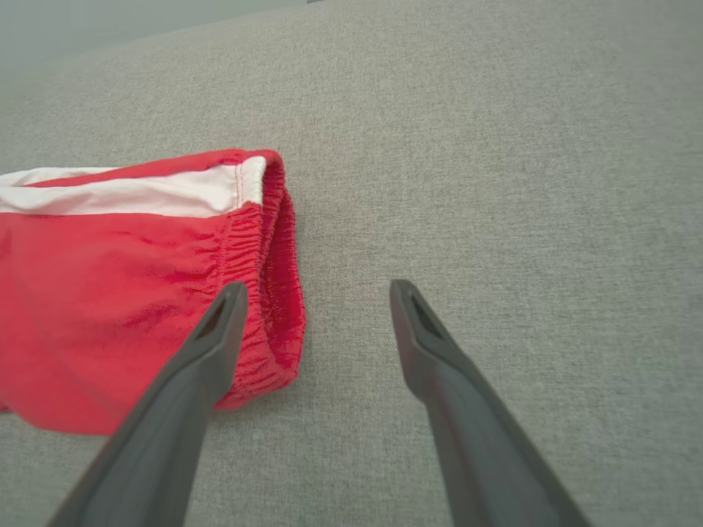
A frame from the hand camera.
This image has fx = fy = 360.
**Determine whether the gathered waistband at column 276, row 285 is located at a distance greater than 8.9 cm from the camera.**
Yep

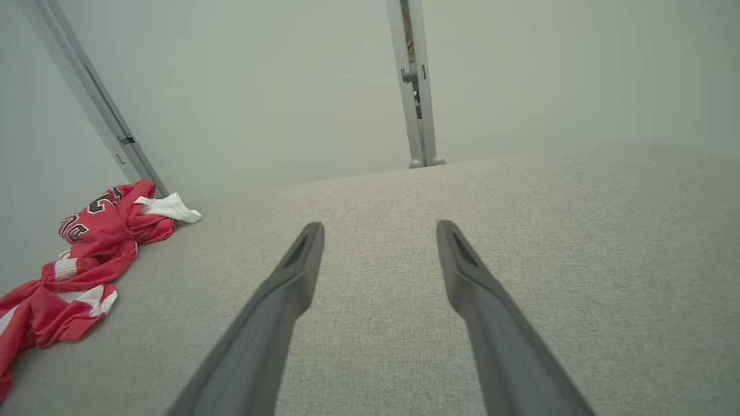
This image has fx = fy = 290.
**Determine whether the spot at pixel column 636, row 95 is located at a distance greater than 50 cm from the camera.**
Yep

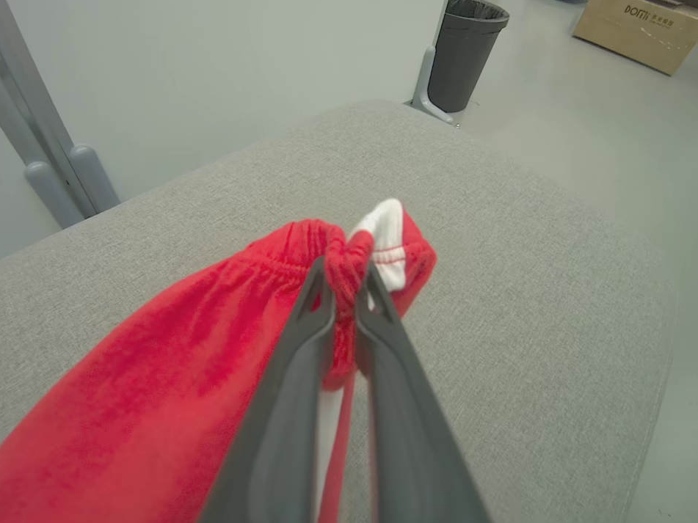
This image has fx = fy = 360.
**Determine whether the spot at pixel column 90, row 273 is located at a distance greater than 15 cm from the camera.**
Yep

